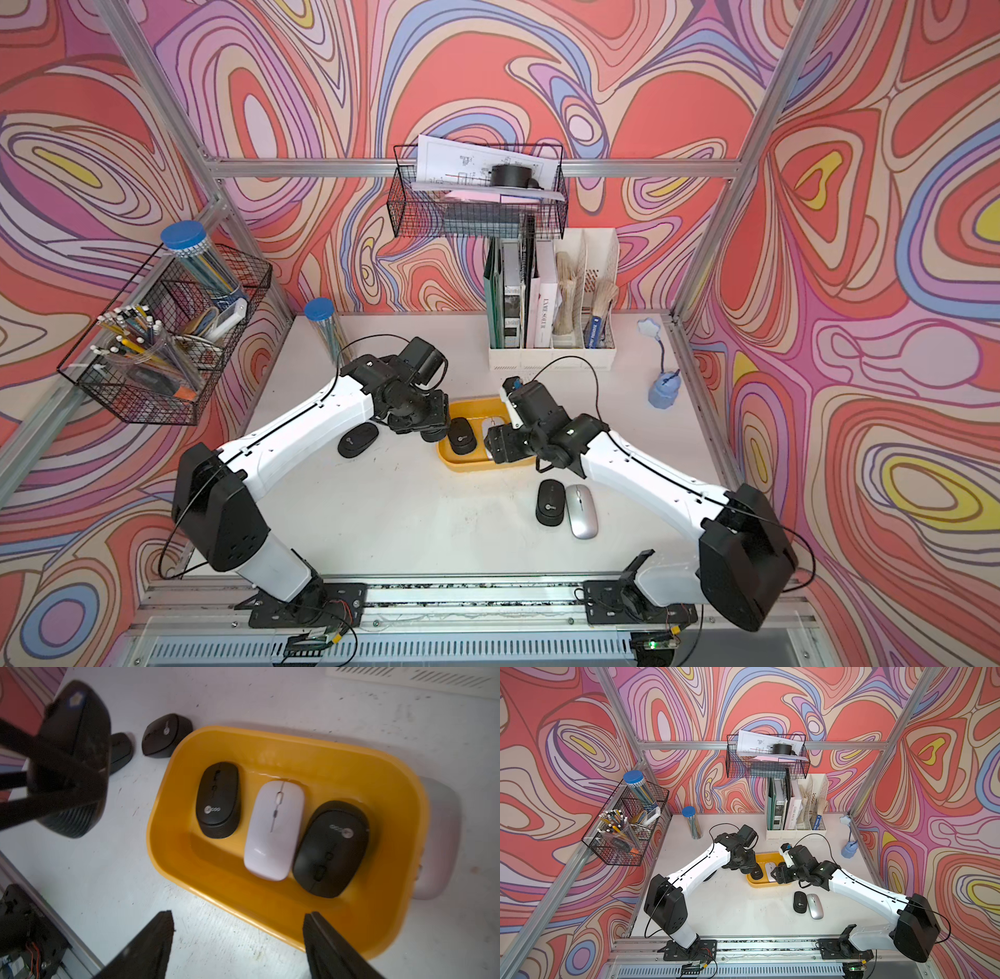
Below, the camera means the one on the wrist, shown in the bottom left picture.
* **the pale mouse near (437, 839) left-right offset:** right: 19.9 centimetres
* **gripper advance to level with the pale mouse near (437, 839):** 9.1 centimetres
